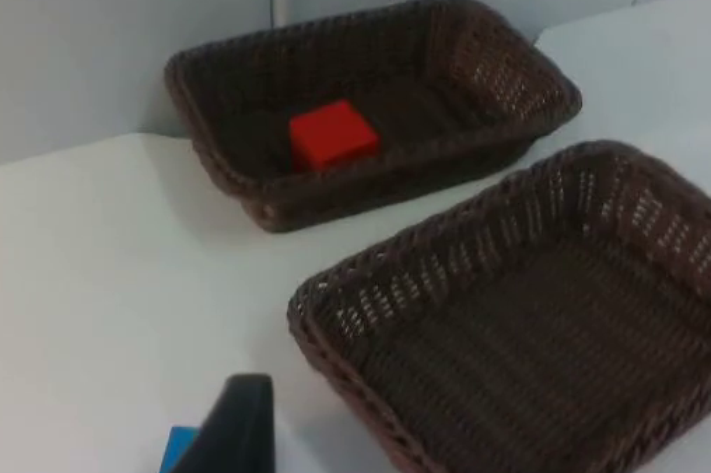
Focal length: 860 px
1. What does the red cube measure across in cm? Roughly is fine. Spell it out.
Six centimetres
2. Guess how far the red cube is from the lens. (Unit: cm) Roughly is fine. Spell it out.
Sixty-two centimetres
